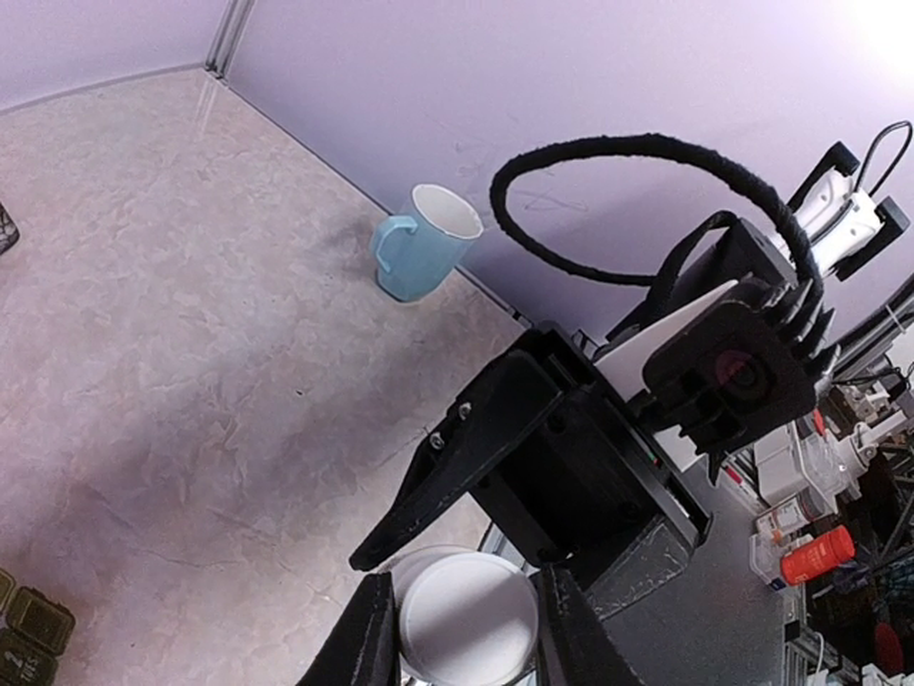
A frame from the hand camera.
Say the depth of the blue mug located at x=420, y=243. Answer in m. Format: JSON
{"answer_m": 0.480}
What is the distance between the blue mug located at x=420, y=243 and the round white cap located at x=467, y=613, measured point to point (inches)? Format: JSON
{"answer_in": 16.7}
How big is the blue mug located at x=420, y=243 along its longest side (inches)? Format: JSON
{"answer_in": 5.0}
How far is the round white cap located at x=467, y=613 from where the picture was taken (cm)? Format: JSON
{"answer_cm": 8.3}
